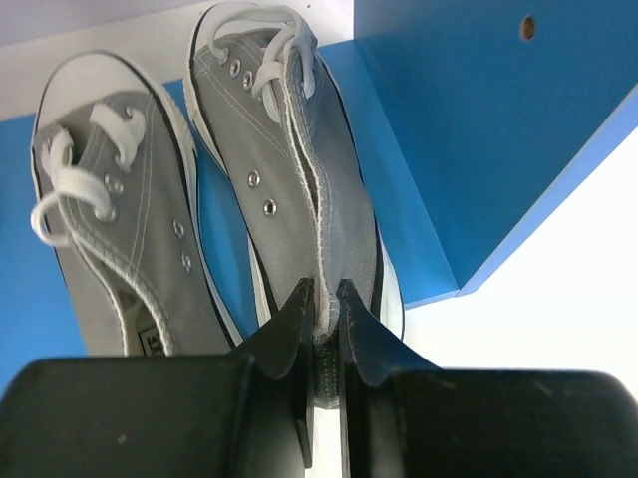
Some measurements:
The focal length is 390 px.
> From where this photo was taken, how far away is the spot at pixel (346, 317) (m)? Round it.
Approximately 0.10 metres.
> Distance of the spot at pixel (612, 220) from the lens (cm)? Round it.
It's about 23 centimetres away.
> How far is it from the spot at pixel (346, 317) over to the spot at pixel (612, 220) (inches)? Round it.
It's about 8 inches.
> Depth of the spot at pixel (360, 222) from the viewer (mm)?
Looks like 159 millimetres.
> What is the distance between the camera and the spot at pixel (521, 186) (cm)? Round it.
That's 12 centimetres.
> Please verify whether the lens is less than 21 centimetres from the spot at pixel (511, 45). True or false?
true
